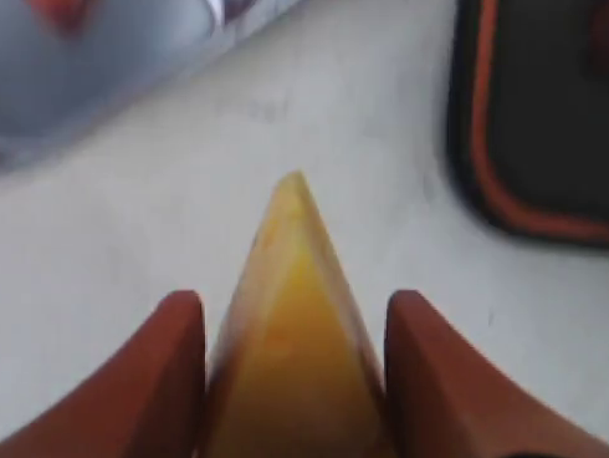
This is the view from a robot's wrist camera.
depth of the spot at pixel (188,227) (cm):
23.5
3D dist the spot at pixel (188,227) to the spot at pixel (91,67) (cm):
6.9
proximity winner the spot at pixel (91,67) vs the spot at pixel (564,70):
spot at pixel (91,67)
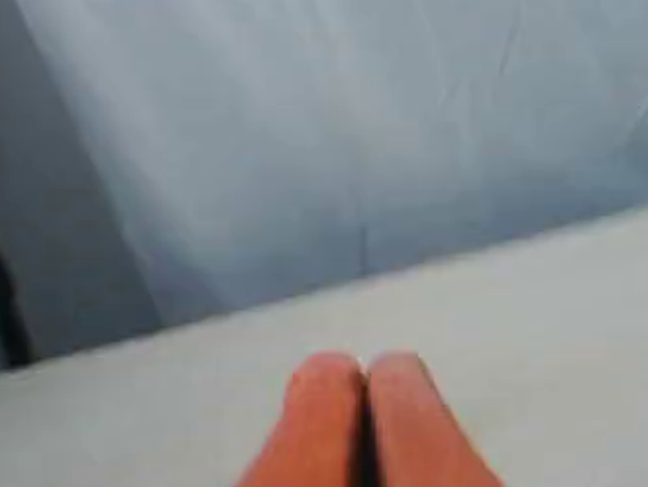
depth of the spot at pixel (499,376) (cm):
54.6
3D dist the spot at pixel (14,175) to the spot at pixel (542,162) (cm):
41.7
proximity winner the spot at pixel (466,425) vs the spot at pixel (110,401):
spot at pixel (466,425)
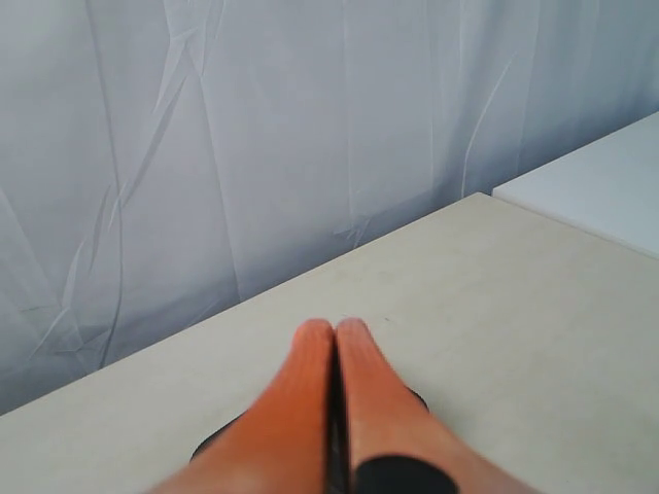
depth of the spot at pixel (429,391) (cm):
63.7
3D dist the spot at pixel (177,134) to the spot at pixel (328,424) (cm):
64.8
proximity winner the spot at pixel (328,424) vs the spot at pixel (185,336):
spot at pixel (328,424)
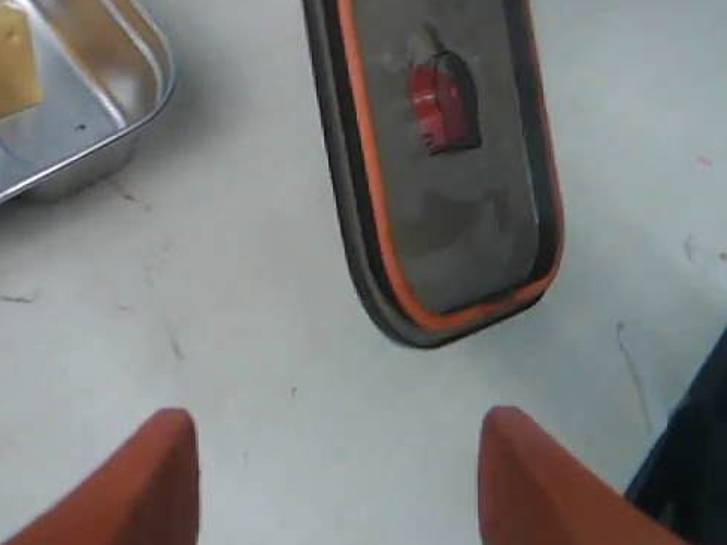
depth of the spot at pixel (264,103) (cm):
42.3
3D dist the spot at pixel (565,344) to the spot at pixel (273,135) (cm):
21.2
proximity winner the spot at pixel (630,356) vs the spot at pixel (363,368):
spot at pixel (363,368)
